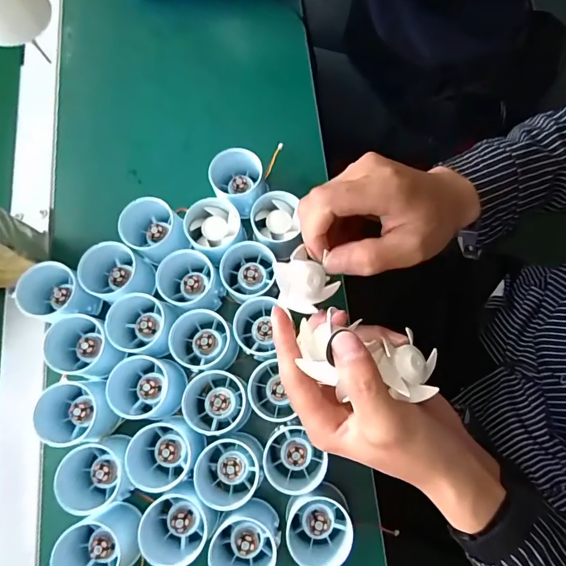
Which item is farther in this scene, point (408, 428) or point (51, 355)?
point (51, 355)

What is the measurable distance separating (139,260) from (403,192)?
0.259 metres

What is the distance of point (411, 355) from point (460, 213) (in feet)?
0.385

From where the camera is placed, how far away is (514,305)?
53.1 cm

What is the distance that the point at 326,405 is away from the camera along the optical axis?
0.262 m

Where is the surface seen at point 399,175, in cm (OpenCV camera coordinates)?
(7.3, -6.7, 24.8)

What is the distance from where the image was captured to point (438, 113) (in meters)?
0.621

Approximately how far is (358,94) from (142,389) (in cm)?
54.8

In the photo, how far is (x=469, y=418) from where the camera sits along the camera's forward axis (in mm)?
326

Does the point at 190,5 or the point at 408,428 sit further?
the point at 190,5

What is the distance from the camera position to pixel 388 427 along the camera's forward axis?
0.735ft

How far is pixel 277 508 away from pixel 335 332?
0.716 ft

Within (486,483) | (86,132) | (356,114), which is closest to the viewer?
(486,483)

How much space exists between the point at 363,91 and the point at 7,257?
55.0cm

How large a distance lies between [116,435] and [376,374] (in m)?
0.267

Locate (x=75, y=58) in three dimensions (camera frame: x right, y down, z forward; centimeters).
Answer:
(-25.1, -27.4, 50.8)

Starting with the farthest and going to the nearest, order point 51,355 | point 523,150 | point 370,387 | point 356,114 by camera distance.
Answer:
point 356,114
point 51,355
point 523,150
point 370,387

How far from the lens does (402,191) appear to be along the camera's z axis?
24.8 centimetres

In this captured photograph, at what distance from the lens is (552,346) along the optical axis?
459mm

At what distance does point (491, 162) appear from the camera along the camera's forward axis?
0.309 metres

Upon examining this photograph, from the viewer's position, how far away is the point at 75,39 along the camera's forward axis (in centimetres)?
50.3

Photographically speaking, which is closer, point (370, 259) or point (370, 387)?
point (370, 387)

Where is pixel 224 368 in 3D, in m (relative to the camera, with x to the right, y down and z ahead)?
(-0.055, 0.081, 0.389)
